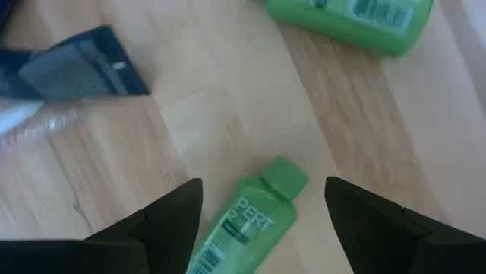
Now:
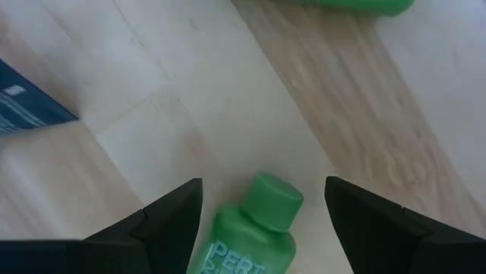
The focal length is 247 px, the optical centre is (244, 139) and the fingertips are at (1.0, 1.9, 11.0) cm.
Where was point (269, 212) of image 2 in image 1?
[283, 183]
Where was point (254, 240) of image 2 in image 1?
[268, 201]
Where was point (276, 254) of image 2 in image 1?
[283, 213]
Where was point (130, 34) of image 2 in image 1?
[200, 39]
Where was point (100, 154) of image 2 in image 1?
[160, 125]
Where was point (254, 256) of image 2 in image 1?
[266, 213]
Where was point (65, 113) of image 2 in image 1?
[141, 88]
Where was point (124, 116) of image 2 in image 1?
[183, 99]
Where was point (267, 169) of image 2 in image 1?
[285, 155]
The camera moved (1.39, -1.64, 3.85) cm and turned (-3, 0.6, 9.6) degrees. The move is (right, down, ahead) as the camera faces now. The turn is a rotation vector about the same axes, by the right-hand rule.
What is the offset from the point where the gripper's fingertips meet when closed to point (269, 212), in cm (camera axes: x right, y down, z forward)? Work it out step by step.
In image 1: (283, 183)
Lens distortion: small
With the camera's turn undone = (283, 183) rotated by (3, -0.6, -9.6) degrees = (286, 163)
Parallax in y = 163 - 212 = -49 px
Pixels from centre = 163 - 139 = 24 px
Depth = (focal length × move down - pixels from centre × move ahead) / parallax = (247 × (-1.64) - 24 × 3.85) / (-49) = (-405.08 - 92.4) / (-49) = -497.48 / (-49) = 10.2 cm
Right of the camera = (x - centre x) × depth / focal length = (269 - 244) × 10.2 / 247 = 1.0 cm
Down from the camera = (y - centre y) × depth / focal length = (212 - 139) × 10.2 / 247 = 3.0 cm
From the fingertips = (right, down, depth) - fingertips = (1.0, 3.0, 10.2) - (1.0, 1.9, 11.0) = (0.0, 1.1, -0.8) cm
Between the fingers? yes
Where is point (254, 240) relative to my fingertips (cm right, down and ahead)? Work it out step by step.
In image 1: (268, 201)
Lens distortion: small
With the camera's turn undone = (268, 201) rotated by (3, -0.6, -9.6) degrees = (274, 183)
Parallax in y = 183 - 240 = -57 px
Pixels from centre = 183 - 139 = 44 px
Depth = (focal length × move down - pixels from centre × move ahead) / parallax = (247 × (-1.64) - 44 × 3.85) / (-57) = (-405.08 - 169.4) / (-57) = -574.48 / (-57) = 10.1 cm
Right of the camera = (x - centre x) × depth / focal length = (254 - 244) × 10.1 / 247 = 0.4 cm
Down from the camera = (y - centre y) × depth / focal length = (240 - 139) × 10.1 / 247 = 4.1 cm
From the fingertips = (right, down, depth) - fingertips = (0.4, 4.1, 10.1) - (1.0, 1.9, 11.0) = (-0.6, 2.2, -0.9) cm
Between the fingers? no
